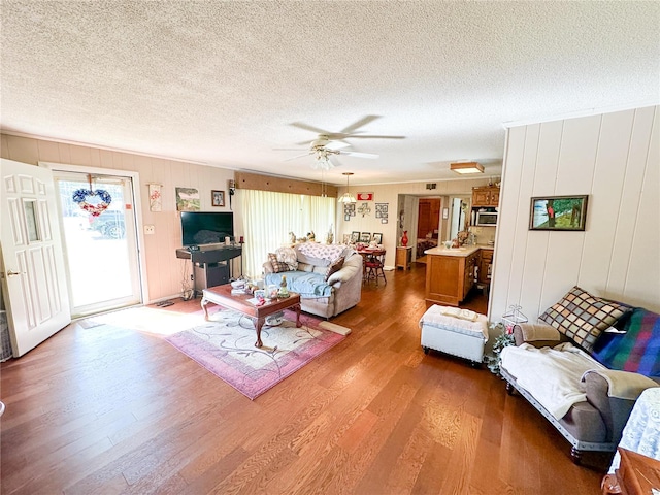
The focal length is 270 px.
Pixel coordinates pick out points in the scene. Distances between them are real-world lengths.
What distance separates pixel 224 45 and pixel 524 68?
5.68 feet

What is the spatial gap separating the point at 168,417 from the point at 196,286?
305cm

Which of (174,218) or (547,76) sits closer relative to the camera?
(547,76)

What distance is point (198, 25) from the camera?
1248mm

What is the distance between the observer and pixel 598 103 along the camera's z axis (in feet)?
6.87

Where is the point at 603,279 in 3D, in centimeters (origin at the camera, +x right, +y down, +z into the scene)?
(236, 28, 231)

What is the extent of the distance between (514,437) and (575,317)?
3.58ft

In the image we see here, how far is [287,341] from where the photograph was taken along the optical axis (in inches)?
123

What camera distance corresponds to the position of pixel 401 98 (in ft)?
6.66

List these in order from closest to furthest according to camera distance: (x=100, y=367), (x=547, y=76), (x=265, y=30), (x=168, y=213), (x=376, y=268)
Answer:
(x=265, y=30) < (x=547, y=76) < (x=100, y=367) < (x=168, y=213) < (x=376, y=268)

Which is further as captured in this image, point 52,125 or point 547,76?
point 52,125

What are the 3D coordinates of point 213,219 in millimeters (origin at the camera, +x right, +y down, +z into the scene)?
(-2109, -516, 4875)

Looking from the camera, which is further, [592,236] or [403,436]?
[592,236]

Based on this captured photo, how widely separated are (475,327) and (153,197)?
4.75 meters

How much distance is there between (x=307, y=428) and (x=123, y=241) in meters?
3.98

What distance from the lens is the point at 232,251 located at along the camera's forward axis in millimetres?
4918

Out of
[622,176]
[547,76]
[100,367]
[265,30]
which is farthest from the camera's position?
[100,367]

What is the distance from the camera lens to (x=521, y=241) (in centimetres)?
265

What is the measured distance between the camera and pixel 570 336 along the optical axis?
2.16 m

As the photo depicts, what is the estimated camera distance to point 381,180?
22.9ft

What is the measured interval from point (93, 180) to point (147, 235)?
3.23 ft

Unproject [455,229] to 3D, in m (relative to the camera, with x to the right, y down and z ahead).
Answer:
(3.50, -0.50, 7.48)

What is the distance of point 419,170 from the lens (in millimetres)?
5387
